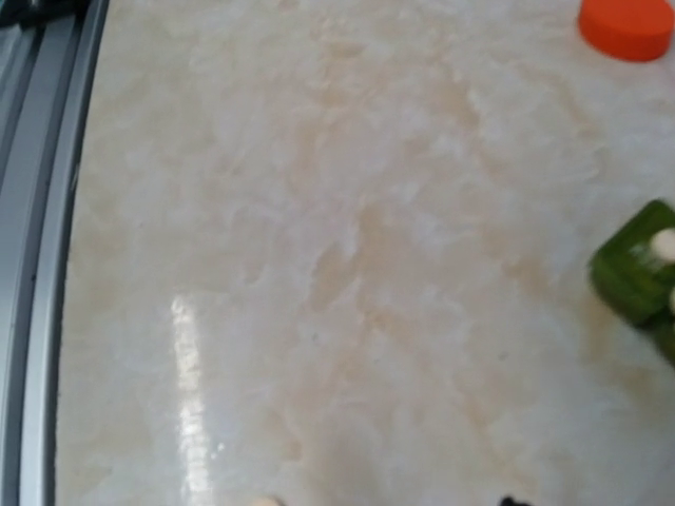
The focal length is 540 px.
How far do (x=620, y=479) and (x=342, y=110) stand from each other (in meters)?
0.188

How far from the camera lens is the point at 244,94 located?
25.9cm

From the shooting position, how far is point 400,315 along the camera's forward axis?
0.613 ft

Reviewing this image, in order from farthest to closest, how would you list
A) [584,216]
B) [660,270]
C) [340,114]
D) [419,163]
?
1. [340,114]
2. [419,163]
3. [584,216]
4. [660,270]

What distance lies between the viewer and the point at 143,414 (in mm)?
177

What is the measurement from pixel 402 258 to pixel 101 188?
14.1cm

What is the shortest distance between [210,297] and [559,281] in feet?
0.424

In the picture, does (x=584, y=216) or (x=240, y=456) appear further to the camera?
(x=584, y=216)

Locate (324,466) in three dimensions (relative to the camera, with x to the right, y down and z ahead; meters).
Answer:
(-0.003, 0.067, 0.162)

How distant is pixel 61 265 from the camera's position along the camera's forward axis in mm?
216

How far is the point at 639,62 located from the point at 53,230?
0.974ft

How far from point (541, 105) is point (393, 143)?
0.239ft

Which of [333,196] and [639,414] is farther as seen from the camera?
[333,196]

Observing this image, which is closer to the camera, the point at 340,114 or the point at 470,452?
the point at 470,452

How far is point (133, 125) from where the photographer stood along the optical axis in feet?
0.843

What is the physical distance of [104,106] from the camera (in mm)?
268

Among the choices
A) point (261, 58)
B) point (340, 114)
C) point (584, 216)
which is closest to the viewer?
point (584, 216)

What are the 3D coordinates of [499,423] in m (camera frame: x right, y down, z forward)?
(0.053, 0.054, 0.163)

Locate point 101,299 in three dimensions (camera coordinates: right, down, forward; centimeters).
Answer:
(-9.2, 1.9, 20.4)

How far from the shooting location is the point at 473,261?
19.5 cm

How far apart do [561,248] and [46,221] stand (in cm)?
22.0

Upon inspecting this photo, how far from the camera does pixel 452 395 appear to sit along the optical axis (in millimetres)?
170

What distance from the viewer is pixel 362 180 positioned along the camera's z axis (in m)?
0.221
